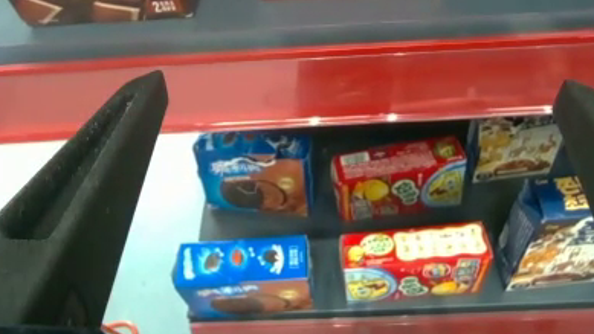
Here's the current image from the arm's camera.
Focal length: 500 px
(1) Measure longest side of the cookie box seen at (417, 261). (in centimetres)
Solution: 13.0
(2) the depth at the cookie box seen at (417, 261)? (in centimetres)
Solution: 42.8
